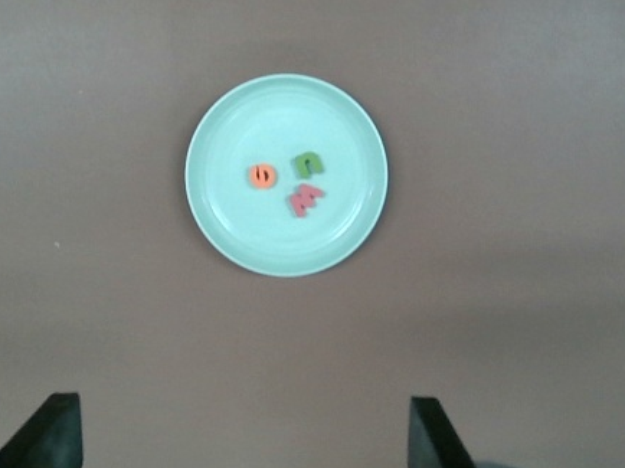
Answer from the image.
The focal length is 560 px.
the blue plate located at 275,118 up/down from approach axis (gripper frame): Up by 0.10 m.
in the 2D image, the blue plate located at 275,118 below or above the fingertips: Above.
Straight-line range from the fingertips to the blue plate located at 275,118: 0.42 m.
